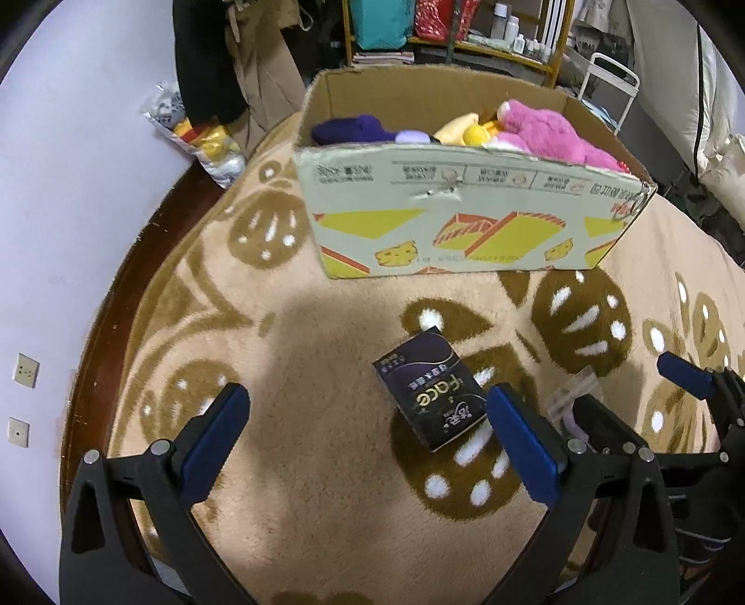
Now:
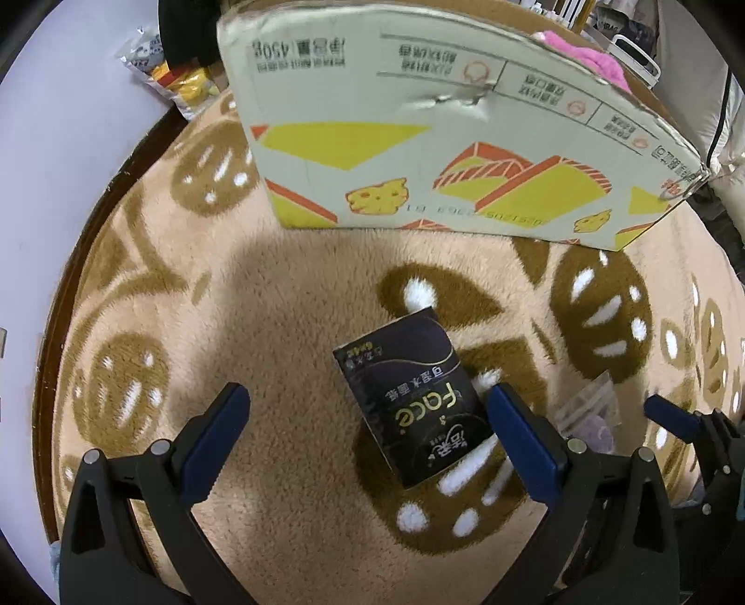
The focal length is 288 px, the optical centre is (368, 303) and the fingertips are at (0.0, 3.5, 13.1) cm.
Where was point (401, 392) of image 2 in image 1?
[419, 383]
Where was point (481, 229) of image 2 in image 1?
[473, 269]
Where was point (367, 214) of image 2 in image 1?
[390, 266]
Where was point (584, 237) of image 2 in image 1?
[557, 262]
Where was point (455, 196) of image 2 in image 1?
[449, 249]
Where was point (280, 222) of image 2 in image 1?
[327, 274]
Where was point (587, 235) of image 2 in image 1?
[559, 260]
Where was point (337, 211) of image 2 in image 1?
[369, 265]
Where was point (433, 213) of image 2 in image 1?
[436, 261]
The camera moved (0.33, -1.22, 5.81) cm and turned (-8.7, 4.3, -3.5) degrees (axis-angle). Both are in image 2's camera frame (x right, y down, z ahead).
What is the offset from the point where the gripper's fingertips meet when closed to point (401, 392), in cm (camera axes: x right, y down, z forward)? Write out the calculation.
Match in image 1: (419, 383)
Lens distortion: small
Corrected for the turn = (419, 383) rotated by (8.7, -4.3, 3.5) degrees = (392, 339)
Disparity in y = 339 - 392 = -53 px
Pixels from centre = 339 - 303 = 36 px
Depth = (focal length * move down - pixels from centre * move ahead) / disparity = (288 * (-1.22) - 36 * 5.81) / (-53) = (-351.36 - 209.16) / (-53) = -560.52 / (-53) = 10.6 cm
Right of the camera ~ 1.3 cm
Down from the camera ~ 3.4 cm
From the fingertips = (right, down, depth) - fingertips = (1.3, 3.4, 10.6) - (0.0, 3.5, 13.1) = (1.3, -0.1, -2.5) cm
If I closed now, would that point be between the fingertips? yes
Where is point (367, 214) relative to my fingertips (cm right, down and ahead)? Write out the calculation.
Match in image 1: (390, 266)
Lens distortion: small
Corrected for the turn = (390, 266) rotated by (8.7, -4.3, 3.5) degrees = (372, 221)
Disparity in y = 221 - 214 = 7 px, too small to triangulate
Estimated depth ~ 13.2 cm
Right of the camera = (x - centre x) * depth / focal length = (367 - 368) * 13.2 / 288 = 0.0 cm
Down from the camera = (y - centre y) * depth / focal length = (214 - 303) * 13.2 / 288 = -4.1 cm
From the fingertips = (right, down, depth) - fingertips = (0.0, -4.1, 13.2) - (0.0, 3.5, 13.1) = (0.0, -7.6, 0.1) cm
If I closed now, would that point be between the fingertips? no
